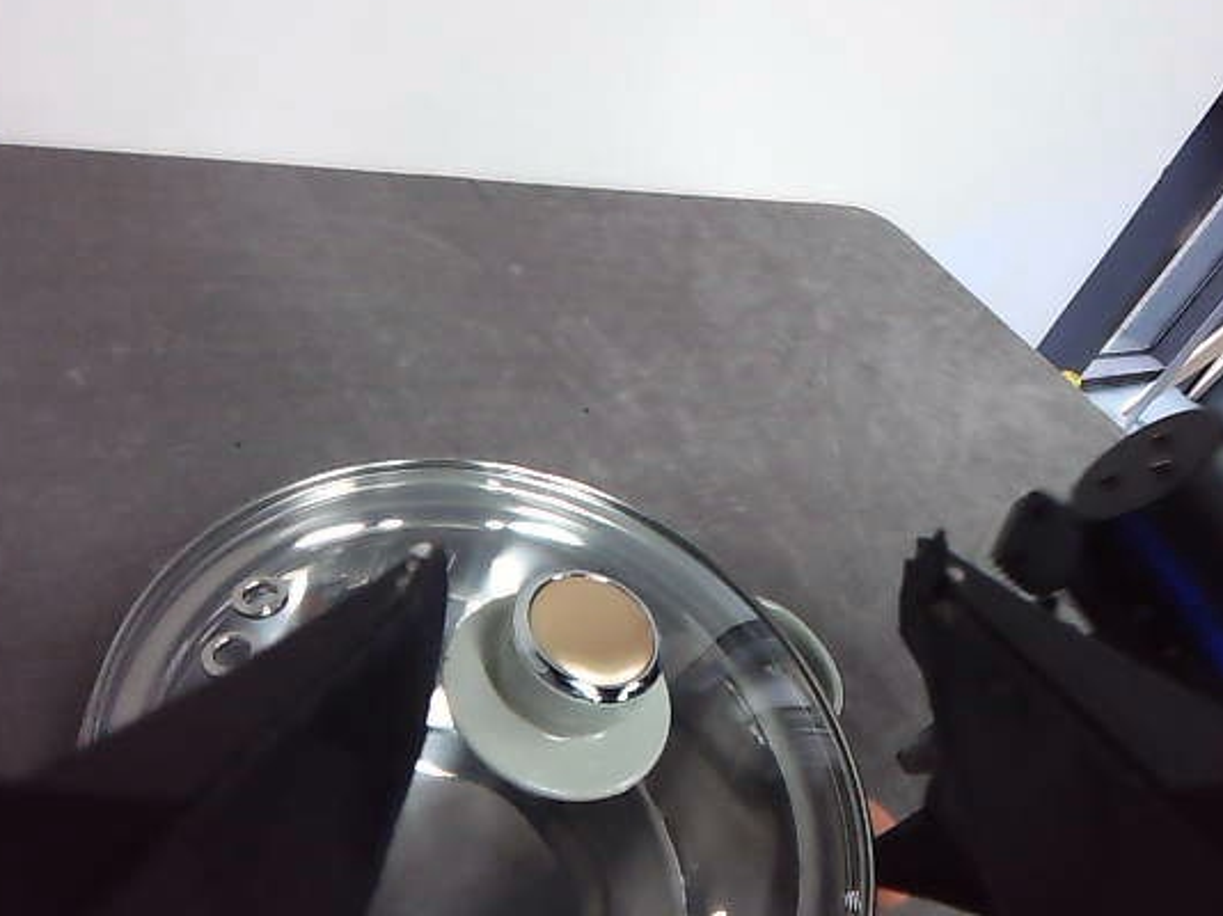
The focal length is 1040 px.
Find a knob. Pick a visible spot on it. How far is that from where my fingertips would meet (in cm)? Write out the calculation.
Where the fingertips would meet: pixel (678, 577), depth ≈ 13.3 cm
Knob: pixel (592, 635), depth ≈ 29.2 cm
Forward = object depth - fingertip depth = 29.2 - 13.3 = 15.9 cm
Right of the fingertips ≈ -2.4 cm
Down from the fingertips ≈ 4.9 cm
Distance = √(forward² + right² + down²) = √(15.9² + (-2.4)² + 4.9²) = 16.8 cm
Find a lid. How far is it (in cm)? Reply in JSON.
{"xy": [317, 573], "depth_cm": 36.7}
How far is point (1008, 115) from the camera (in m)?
1.19
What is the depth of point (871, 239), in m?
1.12
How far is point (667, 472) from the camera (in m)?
0.67
